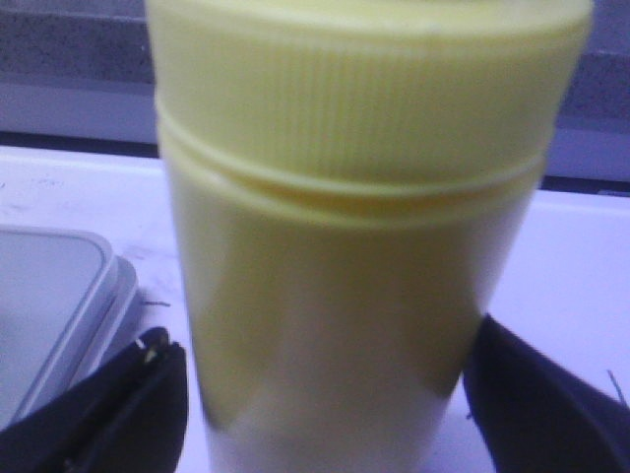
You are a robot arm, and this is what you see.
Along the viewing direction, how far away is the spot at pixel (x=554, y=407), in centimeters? About 8 cm
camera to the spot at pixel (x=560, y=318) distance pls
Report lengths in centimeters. About 24 cm
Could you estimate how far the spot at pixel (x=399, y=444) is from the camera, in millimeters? About 110 mm
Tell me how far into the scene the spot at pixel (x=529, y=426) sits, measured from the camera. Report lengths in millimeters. About 85 mm
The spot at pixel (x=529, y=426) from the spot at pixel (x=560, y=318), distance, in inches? About 7 in
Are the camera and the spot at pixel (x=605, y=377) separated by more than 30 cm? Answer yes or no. No
